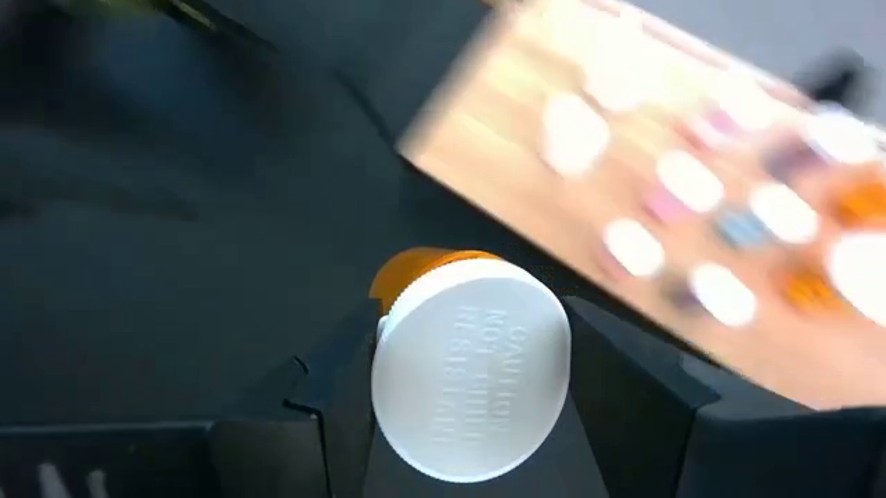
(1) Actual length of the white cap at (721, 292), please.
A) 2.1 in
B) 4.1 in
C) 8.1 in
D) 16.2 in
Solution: A) 2.1 in
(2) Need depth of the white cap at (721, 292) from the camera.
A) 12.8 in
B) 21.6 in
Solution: A) 12.8 in
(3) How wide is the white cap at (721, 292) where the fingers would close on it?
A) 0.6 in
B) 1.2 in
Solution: B) 1.2 in
